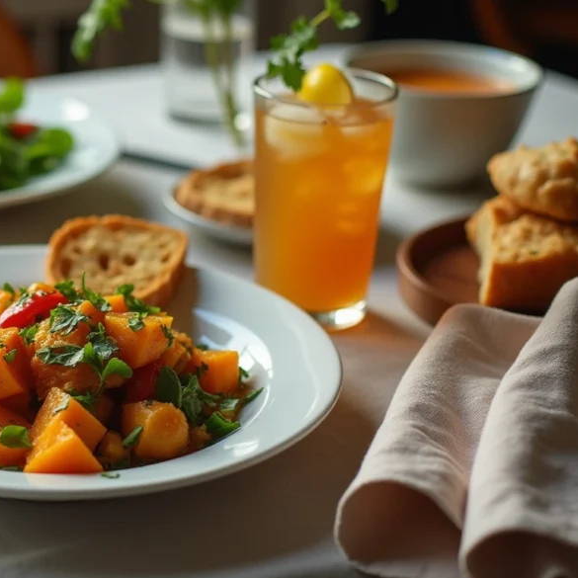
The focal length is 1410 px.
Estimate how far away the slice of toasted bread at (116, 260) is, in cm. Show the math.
Opposite edges: (49, 241), (183, 270)
Physical span ≈ 7.8 cm
Span in pixels = sqrt((183 - 49)^2 + (270 - 241)^2) = 137 px
Depth = focal length * physical span / span in pixels = 1410 * 7.8 / 137 = 80.3 cm
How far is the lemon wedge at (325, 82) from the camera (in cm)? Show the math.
Opposite edges: (296, 93), (354, 93)
Physical span ≈ 3.0 cm
Span in pixels = 354 - 296 = 58 px
Depth = focal length * physical span / span in pixels = 1410 * 3.0 / 58 = 72.9 cm
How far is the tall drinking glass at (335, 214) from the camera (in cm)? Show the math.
Opposite edges: (340, 68), (338, 330)
Physical span ≈ 14.2 cm
Span in pixels = sqrt((340 - 338)^2 + (330 - 68)^2) = 262 px
Depth = focal length * physical span / span in pixels = 1410 * 14.2 / 262 = 76.4 cm
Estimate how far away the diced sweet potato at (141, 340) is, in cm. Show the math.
Opposite edges: (102, 321), (172, 321)
Physical span ≈ 3.2 cm
Span in pixels = 172 - 102 = 70 px
Depth = focal length * physical span / span in pixels = 1410 * 3.2 / 70 = 64.5 cm
